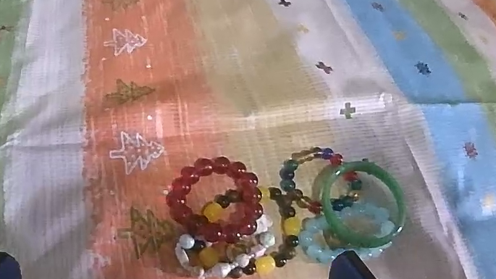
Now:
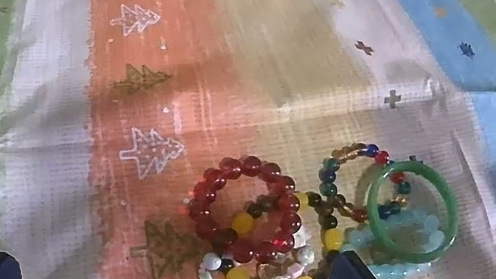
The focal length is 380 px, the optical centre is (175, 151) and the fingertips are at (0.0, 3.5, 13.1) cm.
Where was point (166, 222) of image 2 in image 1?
[148, 209]
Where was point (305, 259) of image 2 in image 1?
[267, 242]
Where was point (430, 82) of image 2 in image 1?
[383, 96]
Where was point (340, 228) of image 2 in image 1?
[298, 217]
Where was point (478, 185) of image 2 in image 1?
[428, 184]
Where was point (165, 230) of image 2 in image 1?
[147, 216]
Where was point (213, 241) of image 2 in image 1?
[187, 224]
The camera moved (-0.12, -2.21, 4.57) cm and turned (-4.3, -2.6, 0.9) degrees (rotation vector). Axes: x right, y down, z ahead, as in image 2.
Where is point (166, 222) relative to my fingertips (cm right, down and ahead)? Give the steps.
Match in image 1: (148, 209)
Lens distortion: small
Corrected for the turn = (148, 209) rotated by (4.3, 2.6, -0.9) degrees = (166, 180)
Shift in y = 180 - 222 = -42 px
Pixels from centre = 180 - 151 = 29 px
Depth = (focal length * move down - pixels from centre * move ahead) / shift = (380 * (-2.21) - 29 * 4.57) / (-42) = (-839.8 - 132.53) / (-42) = -972.33 / (-42) = 23.2 cm
Right of the camera = (x - centre x) * depth / focal length = (166 - 175) * 23.2 / 380 = -0.5 cm
Down from the camera = (y - centre y) * depth / focal length = (222 - 151) * 23.2 / 380 = 4.3 cm
From the fingertips = (right, down, depth) - fingertips = (-0.5, 4.3, 23.2) - (0.0, 3.5, 13.1) = (-0.5, 0.8, 10.1) cm
Between the fingers? no
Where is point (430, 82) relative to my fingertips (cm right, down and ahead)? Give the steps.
Match in image 1: (383, 96)
Lens distortion: too large to triangulate
Estimated depth ≈ 26.3 cm
Right of the camera ≈ 21.4 cm
Down from the camera ≈ -5.8 cm
From the fingertips = (right, down, depth) - fingertips = (21.4, -5.8, 26.3) - (0.0, 3.5, 13.1) = (21.4, -9.3, 13.2) cm
Between the fingers? no
